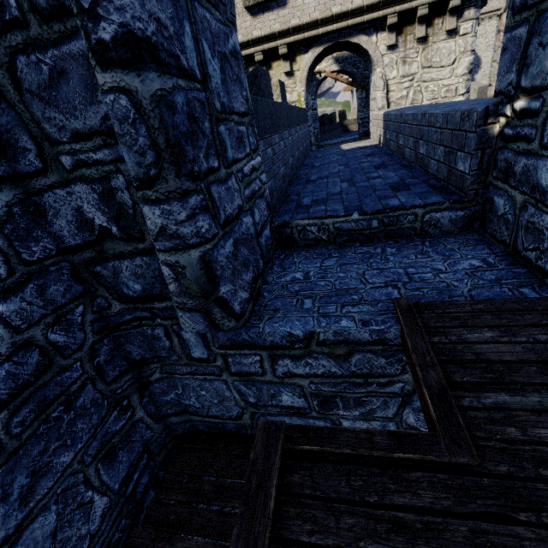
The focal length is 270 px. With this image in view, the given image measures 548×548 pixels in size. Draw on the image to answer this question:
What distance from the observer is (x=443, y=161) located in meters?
4.23

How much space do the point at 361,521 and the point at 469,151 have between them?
3.93 meters

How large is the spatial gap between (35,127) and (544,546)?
385 centimetres

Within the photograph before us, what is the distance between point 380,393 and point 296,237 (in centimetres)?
238

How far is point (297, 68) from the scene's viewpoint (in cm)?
1127

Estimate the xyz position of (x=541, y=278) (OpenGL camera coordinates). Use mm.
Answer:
(2527, -44, -2588)

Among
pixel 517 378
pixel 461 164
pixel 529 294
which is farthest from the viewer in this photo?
pixel 461 164

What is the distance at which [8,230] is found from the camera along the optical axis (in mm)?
2215

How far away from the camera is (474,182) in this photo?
343 centimetres

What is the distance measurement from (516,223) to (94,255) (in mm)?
4271

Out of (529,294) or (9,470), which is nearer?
(9,470)

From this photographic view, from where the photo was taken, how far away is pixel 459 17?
9.71 m

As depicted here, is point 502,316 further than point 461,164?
No

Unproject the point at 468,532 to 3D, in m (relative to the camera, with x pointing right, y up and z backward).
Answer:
(0.87, -1.15, -1.22)

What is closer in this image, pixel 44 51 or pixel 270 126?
pixel 44 51

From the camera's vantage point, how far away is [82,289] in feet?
8.87

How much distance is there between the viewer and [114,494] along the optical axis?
9.87ft

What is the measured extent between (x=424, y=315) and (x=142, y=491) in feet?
12.8

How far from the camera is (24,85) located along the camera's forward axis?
77.5 inches

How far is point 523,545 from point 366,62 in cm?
1525

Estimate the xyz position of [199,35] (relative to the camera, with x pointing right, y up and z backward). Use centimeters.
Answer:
(-60, 192, -221)

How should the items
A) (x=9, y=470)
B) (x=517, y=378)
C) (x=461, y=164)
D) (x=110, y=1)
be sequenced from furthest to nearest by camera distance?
(x=461, y=164) > (x=9, y=470) > (x=517, y=378) > (x=110, y=1)

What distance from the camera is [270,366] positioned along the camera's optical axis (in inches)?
117
